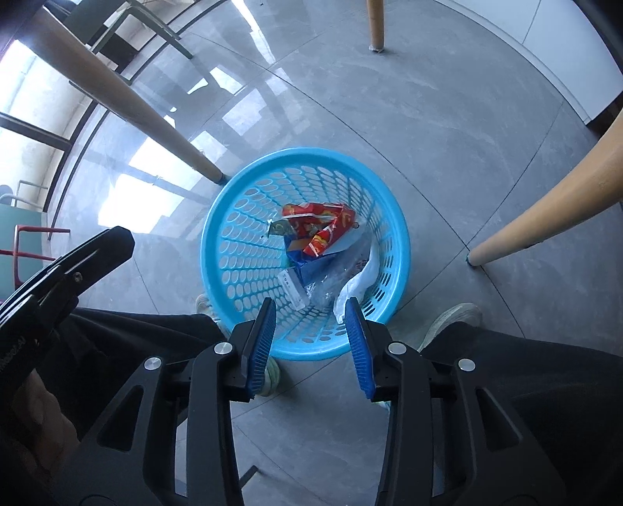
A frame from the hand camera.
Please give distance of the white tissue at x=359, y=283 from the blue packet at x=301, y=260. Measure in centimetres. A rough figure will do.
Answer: 9
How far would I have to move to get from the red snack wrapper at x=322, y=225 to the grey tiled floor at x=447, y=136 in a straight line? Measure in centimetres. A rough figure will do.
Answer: 42
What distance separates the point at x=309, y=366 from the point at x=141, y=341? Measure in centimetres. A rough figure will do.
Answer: 36
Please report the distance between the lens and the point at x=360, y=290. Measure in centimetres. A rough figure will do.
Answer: 32
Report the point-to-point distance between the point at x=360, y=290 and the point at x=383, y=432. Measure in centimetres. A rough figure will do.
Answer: 42
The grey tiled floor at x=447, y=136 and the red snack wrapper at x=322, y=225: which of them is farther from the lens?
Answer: grey tiled floor
